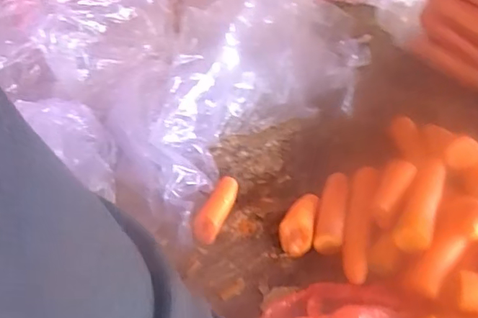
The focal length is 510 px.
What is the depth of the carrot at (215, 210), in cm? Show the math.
Edge pixels: (233, 177), (198, 241)
Real size ≈ 10.6 cm
Size in pixels = sqrt((233 - 198)^2 + (241 - 177)^2) = 73 px
Depth = focal length * real size / size in pixels = 510 * 10.6 / 73 = 74.1 cm
